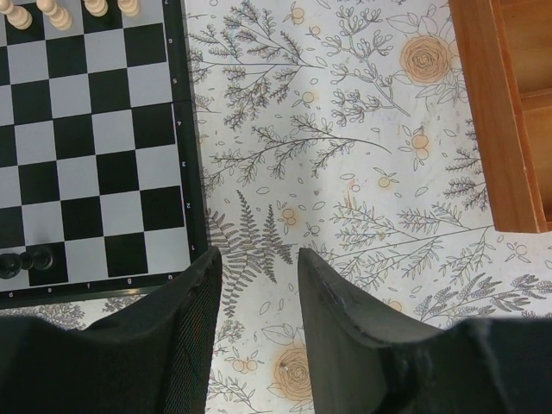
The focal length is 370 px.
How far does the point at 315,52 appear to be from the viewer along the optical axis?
30.1 cm

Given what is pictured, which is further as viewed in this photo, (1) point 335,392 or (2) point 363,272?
(2) point 363,272

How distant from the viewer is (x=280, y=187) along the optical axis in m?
0.30

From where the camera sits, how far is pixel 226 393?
0.29 meters

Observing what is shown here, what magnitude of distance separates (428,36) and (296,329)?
0.25 m

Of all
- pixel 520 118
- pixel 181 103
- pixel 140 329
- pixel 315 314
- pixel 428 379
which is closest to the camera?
pixel 428 379

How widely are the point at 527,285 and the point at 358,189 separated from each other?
0.486ft

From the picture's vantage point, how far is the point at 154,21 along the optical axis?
0.29m

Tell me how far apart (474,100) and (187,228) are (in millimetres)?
239

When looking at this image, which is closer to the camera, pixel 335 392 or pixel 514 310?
pixel 335 392

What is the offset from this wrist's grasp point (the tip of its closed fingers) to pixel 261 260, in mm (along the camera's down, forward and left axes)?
(22, 145, 5)

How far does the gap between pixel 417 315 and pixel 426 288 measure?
0.072 ft

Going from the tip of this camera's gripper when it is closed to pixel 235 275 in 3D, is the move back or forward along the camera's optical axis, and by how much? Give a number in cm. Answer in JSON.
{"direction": "forward", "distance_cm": 14.5}

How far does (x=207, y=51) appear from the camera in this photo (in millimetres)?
302

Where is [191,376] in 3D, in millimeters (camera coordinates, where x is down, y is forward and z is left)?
(39, 85, 20)

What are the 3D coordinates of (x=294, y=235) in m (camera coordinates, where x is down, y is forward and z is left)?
(0.023, 0.295, -0.014)

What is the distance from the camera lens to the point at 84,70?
0.28 m

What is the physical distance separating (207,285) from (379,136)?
22.7 cm

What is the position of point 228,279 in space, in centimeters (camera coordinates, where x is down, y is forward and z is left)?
(5.8, 29.4, 3.8)

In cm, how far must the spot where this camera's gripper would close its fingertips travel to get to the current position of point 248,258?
14.8

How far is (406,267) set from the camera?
0.29 m

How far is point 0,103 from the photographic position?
28.5 centimetres

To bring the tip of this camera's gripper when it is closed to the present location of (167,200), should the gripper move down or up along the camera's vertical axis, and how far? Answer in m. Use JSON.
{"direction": "up", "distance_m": 0.025}

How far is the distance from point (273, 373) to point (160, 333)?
0.817 ft

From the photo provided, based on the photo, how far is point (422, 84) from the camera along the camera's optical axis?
0.30 meters

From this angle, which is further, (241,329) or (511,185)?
(241,329)

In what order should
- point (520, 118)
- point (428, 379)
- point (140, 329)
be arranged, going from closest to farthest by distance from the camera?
point (428, 379), point (140, 329), point (520, 118)
